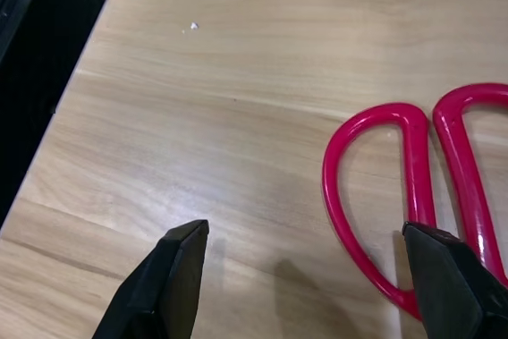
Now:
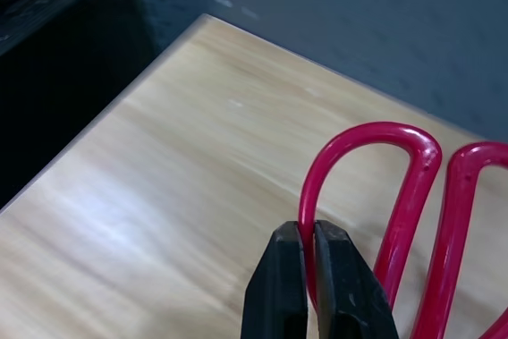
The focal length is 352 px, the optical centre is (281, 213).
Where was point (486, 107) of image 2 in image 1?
out of view
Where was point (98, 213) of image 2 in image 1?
[85, 205]
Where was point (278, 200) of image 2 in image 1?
[270, 121]
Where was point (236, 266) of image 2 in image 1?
[242, 216]
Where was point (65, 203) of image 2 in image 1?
[51, 206]
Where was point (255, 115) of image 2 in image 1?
[216, 31]
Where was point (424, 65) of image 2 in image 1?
out of view
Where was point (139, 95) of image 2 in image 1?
[87, 61]
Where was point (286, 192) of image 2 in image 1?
[277, 108]
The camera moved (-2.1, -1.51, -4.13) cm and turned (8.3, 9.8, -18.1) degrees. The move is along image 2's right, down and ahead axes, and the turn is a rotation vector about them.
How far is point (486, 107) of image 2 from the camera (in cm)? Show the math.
In image 1: out of view, so can't triangulate
Depth by eye ~ 20.4 cm
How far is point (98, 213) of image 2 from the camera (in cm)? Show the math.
In image 1: (85, 205)
Lens distortion: small
Corrected for the turn = (85, 205) rotated by (-8.3, -9.8, 18.1) degrees = (5, 180)
Parallax in x = 5 - 98 = -93 px
Pixels from centre = 5 - 281 = -276 px
Depth = (focal length * move right - pixels from centre * move ahead) / parallax = (352 * (-2.1) - (-276) * (-4.13)) / (-93) = (-739.2 - 1139.88) / (-93) = -1879.08 / (-93) = 20.2 cm
